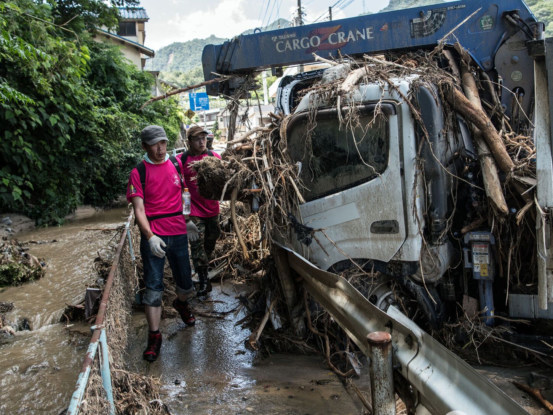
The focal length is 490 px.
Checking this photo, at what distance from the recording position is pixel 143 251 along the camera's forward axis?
482 centimetres

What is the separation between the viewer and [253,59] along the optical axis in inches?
242

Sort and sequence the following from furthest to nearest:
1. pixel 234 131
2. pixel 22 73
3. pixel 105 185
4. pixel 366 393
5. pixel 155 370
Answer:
1. pixel 105 185
2. pixel 22 73
3. pixel 234 131
4. pixel 155 370
5. pixel 366 393

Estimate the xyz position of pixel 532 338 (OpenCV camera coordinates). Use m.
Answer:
(2.06, 1.06, 3.86)

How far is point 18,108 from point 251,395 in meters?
9.44

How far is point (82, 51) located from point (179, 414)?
11.0 metres

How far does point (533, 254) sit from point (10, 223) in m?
11.6

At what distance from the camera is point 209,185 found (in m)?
4.77

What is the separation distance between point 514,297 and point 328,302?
5.77 ft

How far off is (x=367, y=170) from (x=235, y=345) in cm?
229

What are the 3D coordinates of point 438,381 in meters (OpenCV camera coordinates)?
(0.71, 0.76, 2.11)

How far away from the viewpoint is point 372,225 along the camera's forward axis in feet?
13.3

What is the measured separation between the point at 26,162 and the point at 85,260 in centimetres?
389

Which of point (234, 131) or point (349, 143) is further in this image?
point (234, 131)

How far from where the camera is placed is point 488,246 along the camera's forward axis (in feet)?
12.8

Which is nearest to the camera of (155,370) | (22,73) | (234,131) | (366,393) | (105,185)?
(366,393)

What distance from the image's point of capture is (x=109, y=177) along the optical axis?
17.2m

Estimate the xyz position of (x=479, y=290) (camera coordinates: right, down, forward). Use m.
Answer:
(1.72, 0.70, 4.08)

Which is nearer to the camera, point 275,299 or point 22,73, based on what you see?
point 275,299

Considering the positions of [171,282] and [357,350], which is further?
[171,282]

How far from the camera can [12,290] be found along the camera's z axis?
798 cm

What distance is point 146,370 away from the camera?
4530mm

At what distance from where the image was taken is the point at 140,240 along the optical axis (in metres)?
4.88
